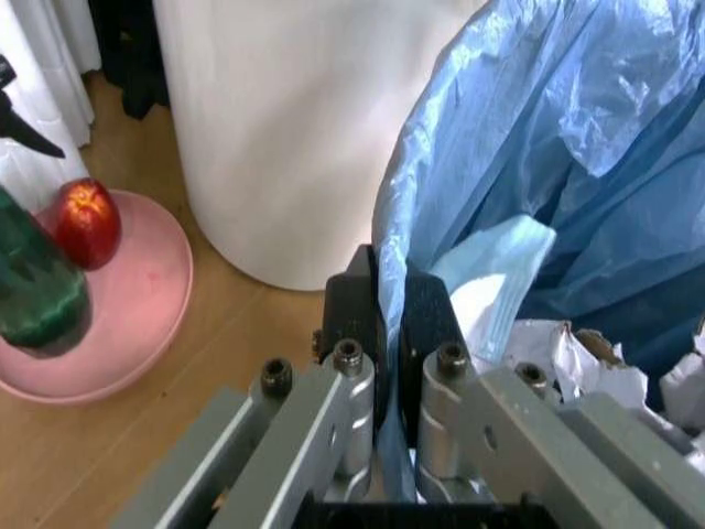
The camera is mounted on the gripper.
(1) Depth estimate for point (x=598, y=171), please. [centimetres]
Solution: 18.9 centimetres.
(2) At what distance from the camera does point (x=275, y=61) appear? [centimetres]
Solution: 29.3 centimetres.
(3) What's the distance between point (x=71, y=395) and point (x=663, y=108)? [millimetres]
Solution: 512 millimetres.
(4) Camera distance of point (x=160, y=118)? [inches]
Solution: 22.6 inches.
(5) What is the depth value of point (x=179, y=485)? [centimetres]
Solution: 6.5 centimetres.
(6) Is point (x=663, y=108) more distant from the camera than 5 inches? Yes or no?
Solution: Yes.
